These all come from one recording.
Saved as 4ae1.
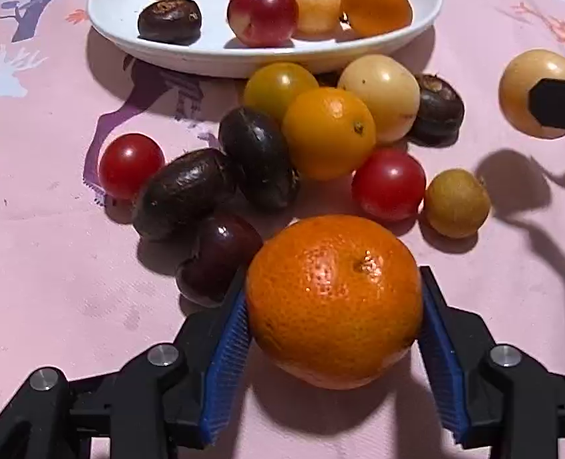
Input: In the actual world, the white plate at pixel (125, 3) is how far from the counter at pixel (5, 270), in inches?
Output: 8.6
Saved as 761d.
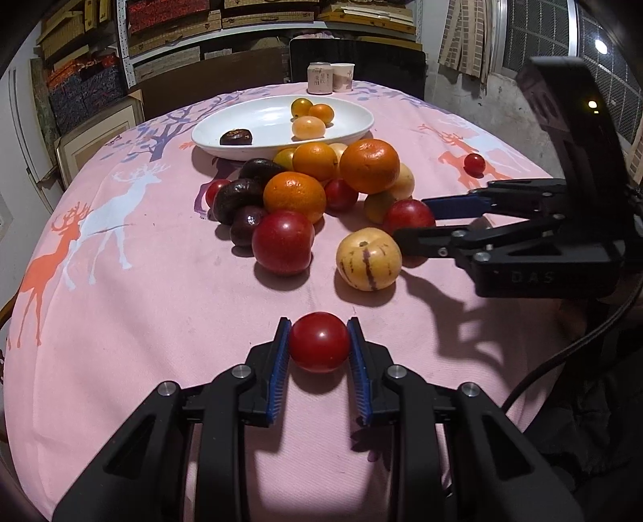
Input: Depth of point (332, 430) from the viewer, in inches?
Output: 3.8
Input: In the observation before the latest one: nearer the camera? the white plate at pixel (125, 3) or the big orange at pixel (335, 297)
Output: big orange
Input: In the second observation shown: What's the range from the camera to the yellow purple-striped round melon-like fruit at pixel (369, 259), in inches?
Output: 5.2
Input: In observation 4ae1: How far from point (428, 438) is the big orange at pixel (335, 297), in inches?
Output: 2.6
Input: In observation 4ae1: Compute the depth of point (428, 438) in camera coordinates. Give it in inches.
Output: 4.4
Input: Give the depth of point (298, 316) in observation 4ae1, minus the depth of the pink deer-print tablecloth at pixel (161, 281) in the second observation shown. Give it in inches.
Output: -2.5
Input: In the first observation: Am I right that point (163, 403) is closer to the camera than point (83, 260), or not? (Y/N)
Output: Y.
